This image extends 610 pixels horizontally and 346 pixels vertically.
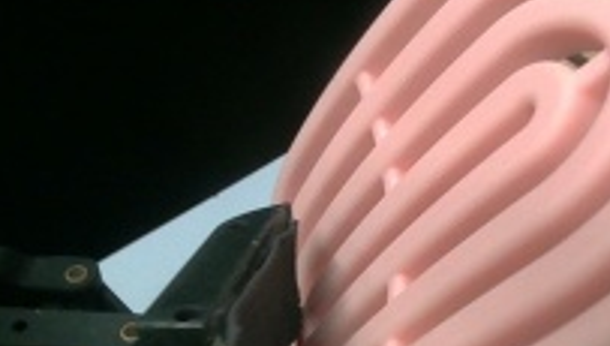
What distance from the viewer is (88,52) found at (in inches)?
42.83

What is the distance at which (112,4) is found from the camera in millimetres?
1080

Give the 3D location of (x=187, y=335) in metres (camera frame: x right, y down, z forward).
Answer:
(-0.013, 0.019, 0.077)

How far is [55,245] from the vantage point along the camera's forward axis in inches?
46.57

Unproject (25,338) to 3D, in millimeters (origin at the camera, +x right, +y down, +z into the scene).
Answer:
(-58, 35, 147)

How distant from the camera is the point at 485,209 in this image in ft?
0.27

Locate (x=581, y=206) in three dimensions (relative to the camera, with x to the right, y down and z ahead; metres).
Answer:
(0.030, 0.004, 0.067)

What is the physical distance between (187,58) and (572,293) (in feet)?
3.78

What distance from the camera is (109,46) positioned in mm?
1102

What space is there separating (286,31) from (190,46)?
0.19 meters

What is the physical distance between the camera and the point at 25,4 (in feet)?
3.34

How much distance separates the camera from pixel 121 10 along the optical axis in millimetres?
1090

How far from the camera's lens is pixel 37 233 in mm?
1159

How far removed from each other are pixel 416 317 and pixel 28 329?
0.10 metres

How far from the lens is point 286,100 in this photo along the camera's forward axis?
51.71 inches

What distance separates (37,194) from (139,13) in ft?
1.09
